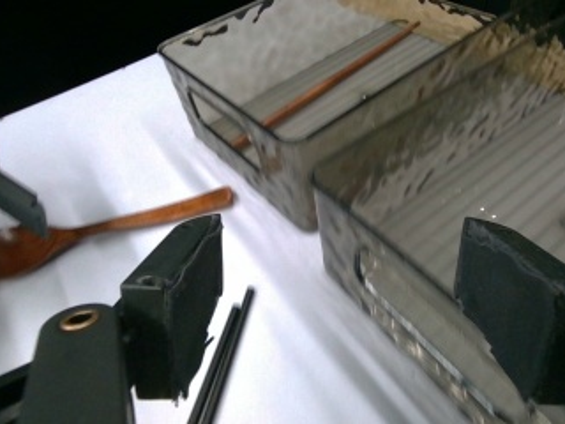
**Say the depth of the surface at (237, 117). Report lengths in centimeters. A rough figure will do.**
Approximately 21 cm.

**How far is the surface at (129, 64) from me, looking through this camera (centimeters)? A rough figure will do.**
46 cm, roughly.

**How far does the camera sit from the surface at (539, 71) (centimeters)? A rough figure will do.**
The camera is 25 cm from the surface at (539, 71).

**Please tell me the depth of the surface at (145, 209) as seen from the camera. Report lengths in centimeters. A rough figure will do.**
28 cm.

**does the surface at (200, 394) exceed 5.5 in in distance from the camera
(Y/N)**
Y

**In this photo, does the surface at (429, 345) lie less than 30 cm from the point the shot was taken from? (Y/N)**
Y

